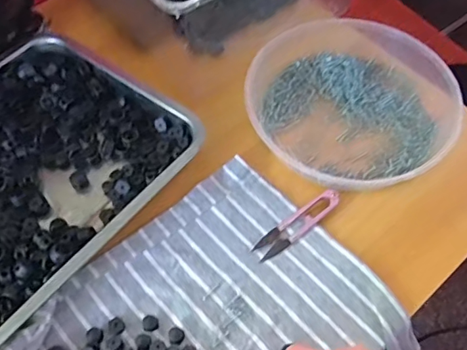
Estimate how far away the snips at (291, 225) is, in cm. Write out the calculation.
Opposite edges: (251, 252), (337, 192)
Physical size: about 10.3 cm
Size in the image = sqrt((337 - 251)^2 + (252 - 192)^2) = 105 px
Focal length: about 490 px
Distance = focal length * physical size / size in the image = 490 * 10.3 / 105 = 48.1 cm
